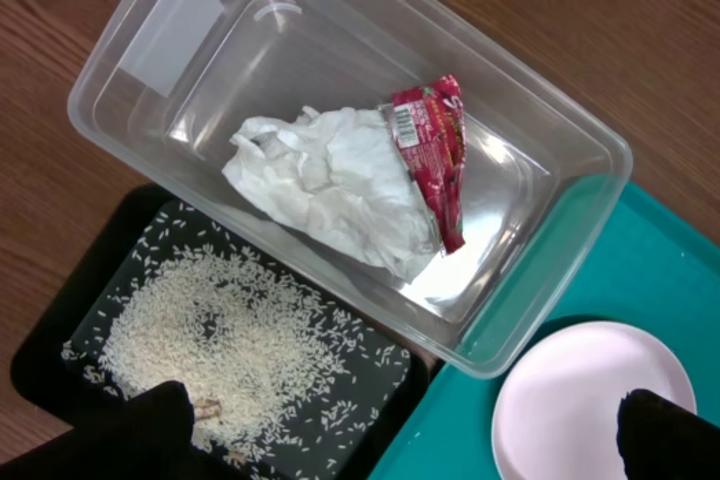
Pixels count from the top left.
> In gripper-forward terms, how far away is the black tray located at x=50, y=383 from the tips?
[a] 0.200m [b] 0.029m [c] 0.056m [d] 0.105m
a
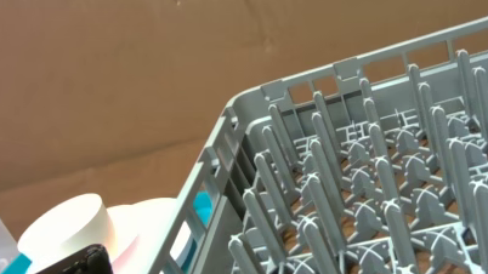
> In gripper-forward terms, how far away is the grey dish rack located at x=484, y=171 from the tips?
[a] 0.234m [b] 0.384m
a
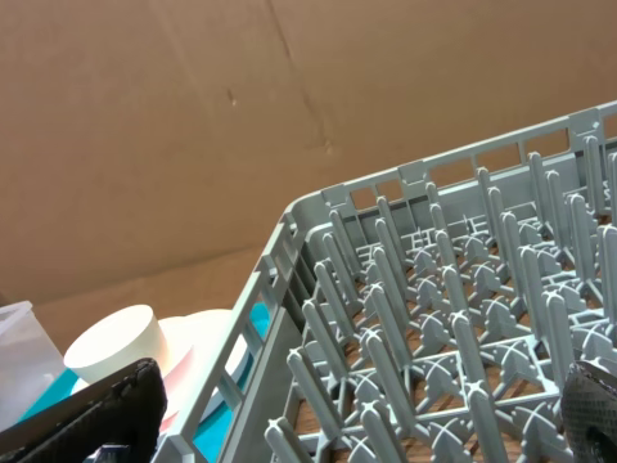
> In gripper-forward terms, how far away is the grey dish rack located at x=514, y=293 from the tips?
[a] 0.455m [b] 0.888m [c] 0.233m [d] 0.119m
c
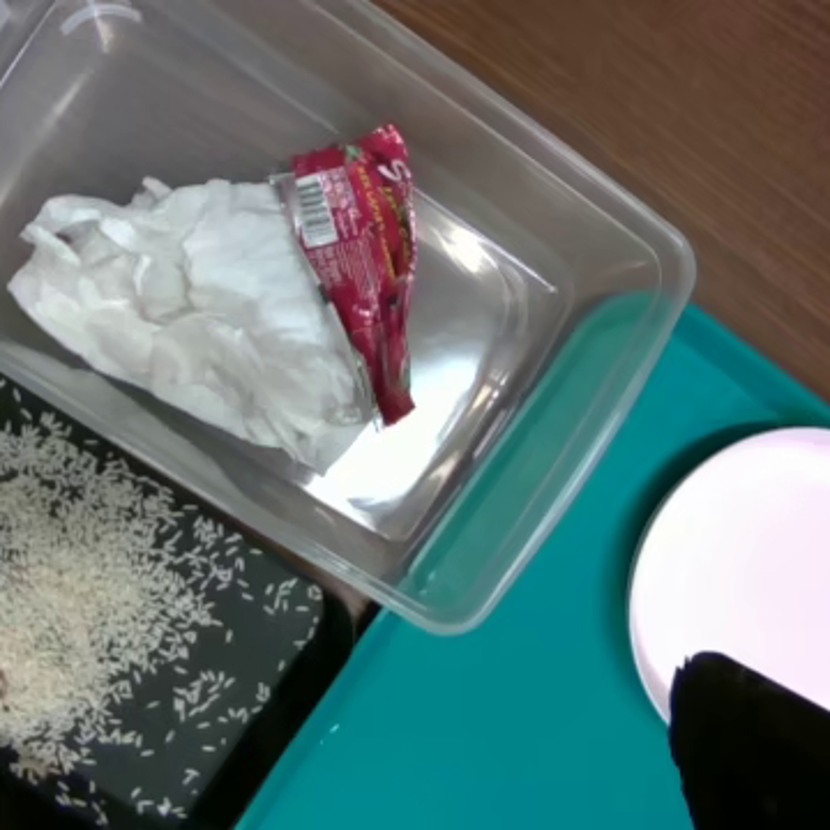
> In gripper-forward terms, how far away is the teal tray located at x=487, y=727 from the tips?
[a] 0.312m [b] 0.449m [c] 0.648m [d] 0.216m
d
